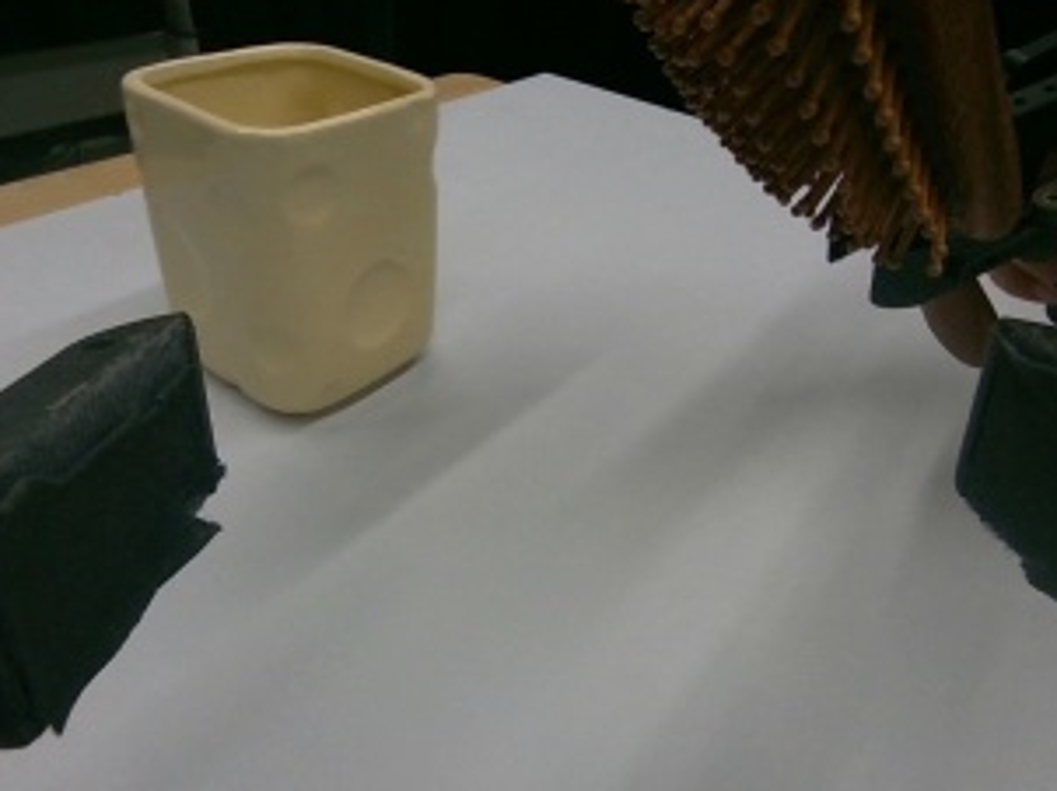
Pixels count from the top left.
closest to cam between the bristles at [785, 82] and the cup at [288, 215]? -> The bristles is closest.
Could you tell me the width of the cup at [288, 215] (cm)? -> About 9.8 cm, judging by the image.
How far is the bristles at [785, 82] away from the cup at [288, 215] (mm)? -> Around 149 mm.
